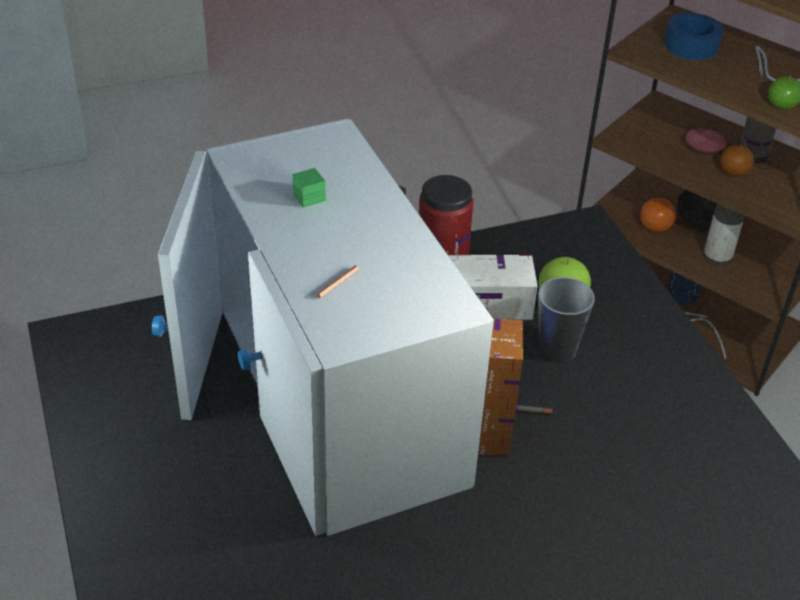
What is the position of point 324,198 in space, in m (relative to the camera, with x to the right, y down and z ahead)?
(-0.096, -0.128, 1.480)

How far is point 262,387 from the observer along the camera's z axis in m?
1.537

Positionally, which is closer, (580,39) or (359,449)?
(359,449)

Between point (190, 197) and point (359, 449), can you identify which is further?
point (190, 197)

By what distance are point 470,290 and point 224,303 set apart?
509 mm

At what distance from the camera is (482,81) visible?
12.137 feet

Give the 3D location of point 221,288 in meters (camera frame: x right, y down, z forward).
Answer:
(-0.263, -0.017, 1.720)

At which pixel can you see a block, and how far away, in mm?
(309, 187), 1456 mm

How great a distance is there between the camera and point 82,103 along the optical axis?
353.7 cm

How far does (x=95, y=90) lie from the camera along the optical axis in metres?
3.592

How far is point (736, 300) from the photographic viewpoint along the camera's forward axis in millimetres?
2618

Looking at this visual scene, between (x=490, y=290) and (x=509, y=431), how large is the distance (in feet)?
0.877

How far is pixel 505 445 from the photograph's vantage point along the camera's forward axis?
155.3 cm

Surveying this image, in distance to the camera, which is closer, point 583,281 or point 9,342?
point 583,281

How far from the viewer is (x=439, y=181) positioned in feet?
5.860

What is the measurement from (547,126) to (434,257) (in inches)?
86.77

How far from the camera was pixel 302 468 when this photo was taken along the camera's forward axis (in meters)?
1.430

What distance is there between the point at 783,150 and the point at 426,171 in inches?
41.42
